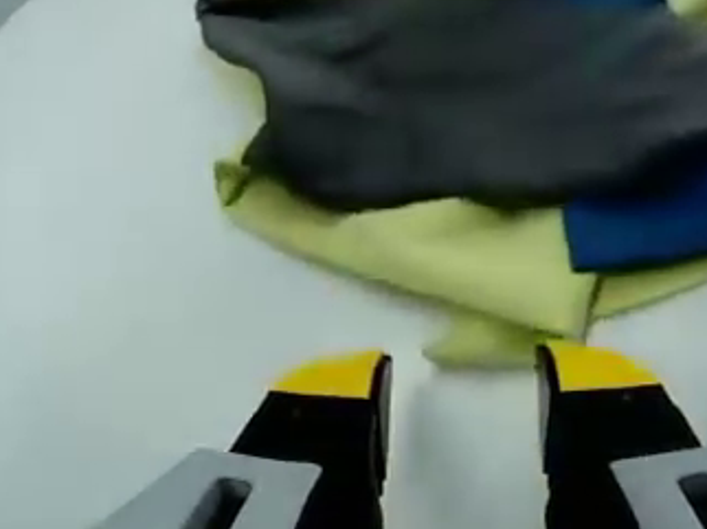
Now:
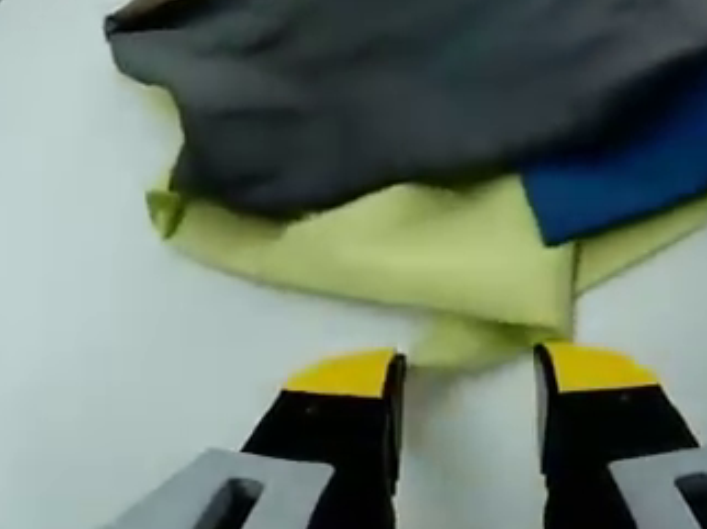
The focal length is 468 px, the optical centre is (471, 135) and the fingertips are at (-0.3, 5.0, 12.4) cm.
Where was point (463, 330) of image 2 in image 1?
[482, 329]
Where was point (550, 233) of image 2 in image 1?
[578, 261]
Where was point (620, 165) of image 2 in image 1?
[650, 214]
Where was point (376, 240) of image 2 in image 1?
[423, 241]
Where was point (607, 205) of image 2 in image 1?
[633, 246]
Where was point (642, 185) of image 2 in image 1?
[667, 234]
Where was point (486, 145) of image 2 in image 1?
[536, 177]
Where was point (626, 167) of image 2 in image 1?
[656, 217]
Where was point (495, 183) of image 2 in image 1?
[538, 211]
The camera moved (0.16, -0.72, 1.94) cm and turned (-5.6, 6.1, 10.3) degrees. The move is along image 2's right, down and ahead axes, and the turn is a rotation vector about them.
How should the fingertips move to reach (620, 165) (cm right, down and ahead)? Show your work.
Same point in image 1: (650, 214)
Lens distortion: too large to triangulate
Depth ≈ 14.5 cm
Right of the camera ≈ 4.8 cm
Down from the camera ≈ 1.0 cm
Offset = (right, down, depth) − fingertips = (4.8, 1.0, 14.5) − (-0.3, 5.0, 12.4) = (5.1, -4.0, 2.1) cm
Between the fingers? no
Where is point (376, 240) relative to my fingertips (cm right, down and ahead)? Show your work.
Same point in image 1: (423, 241)
Lens distortion: small
With the camera's turn undone = (423, 241) rotated by (5.6, -6.1, -10.3) degrees = (389, 206)
Parallax in y = 206 − 240 = -34 px
Pixels from centre = 206 − 135 = 71 px
Depth = (focal length × move down − pixels from centre × move ahead) ÷ parallax = (468 × (-0.72) − 71 × 1.94) ÷ (-34) = (-336.96 − 137.74) ÷ (-34) = -474.7 ÷ (-34) = 14.0 cm
Right of the camera = (x − centre x) × depth ÷ focal length = (376 − 471) × 14.0 ÷ 468 = -2.8 cm
Down from the camera = (y − centre y) × depth ÷ focal length = (240 − 135) × 14.0 ÷ 468 = 3.1 cm
Offset = (right, down, depth) − fingertips = (-2.8, 3.1, 14.0) − (-0.3, 5.0, 12.4) = (-2.5, -1.9, 1.6) cm
Between the fingers? no
